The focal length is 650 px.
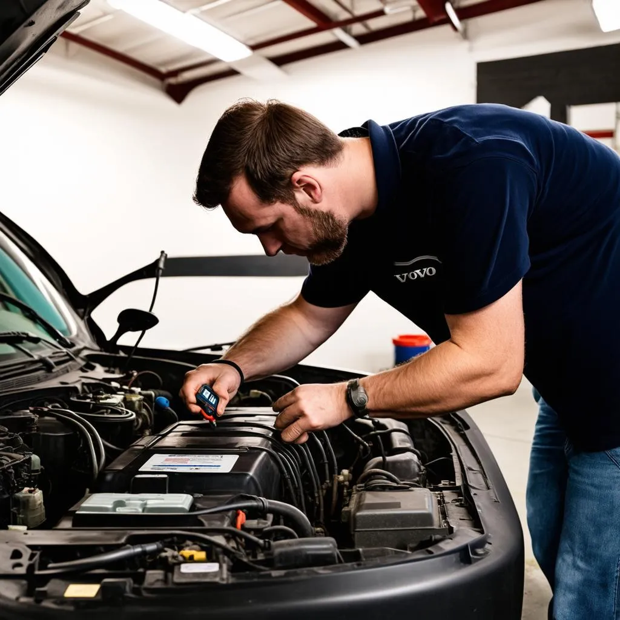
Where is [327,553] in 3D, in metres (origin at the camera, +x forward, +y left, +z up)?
(1.02, -0.03, -0.38)

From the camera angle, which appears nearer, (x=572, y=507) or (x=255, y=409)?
(x=572, y=507)

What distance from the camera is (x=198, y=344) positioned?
806 cm

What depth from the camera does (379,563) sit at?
3.31 ft

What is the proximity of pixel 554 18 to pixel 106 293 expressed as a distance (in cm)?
505

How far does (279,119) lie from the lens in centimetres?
139

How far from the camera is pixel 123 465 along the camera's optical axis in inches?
53.7

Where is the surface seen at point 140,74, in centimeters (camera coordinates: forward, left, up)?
(808, 211, 293)

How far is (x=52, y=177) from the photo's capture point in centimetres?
689

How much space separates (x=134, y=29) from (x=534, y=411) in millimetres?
5534

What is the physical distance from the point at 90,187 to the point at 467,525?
697cm

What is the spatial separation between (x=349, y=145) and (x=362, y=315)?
17.8 feet

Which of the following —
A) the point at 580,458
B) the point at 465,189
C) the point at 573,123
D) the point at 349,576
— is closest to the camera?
the point at 349,576

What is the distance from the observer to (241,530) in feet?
3.69

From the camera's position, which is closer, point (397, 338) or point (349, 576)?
point (349, 576)

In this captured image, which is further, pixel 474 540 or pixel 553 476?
pixel 553 476

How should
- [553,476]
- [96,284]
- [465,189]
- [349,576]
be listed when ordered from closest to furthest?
[349,576]
[465,189]
[553,476]
[96,284]

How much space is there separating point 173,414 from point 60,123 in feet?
20.0

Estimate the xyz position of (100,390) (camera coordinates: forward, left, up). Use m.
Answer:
(1.88, 0.61, -0.23)

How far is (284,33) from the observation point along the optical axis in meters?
6.88

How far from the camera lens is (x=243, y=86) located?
775 centimetres

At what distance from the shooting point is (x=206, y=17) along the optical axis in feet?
20.7

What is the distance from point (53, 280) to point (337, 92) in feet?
17.1
